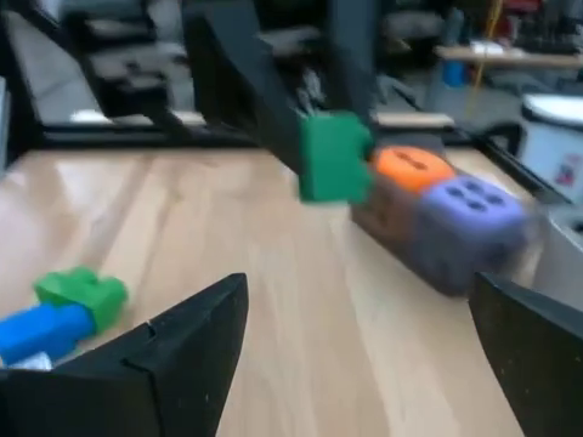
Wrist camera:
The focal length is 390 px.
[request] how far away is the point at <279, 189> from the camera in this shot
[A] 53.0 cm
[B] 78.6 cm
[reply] A
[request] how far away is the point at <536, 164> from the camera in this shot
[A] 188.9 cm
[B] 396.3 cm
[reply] A
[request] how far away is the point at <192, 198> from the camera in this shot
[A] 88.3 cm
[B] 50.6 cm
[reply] B
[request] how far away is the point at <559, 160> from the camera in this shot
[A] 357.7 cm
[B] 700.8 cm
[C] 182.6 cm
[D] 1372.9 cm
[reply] C
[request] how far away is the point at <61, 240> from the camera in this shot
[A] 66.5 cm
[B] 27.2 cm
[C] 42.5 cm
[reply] C
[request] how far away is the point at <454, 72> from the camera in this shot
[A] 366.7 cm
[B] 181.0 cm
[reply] A
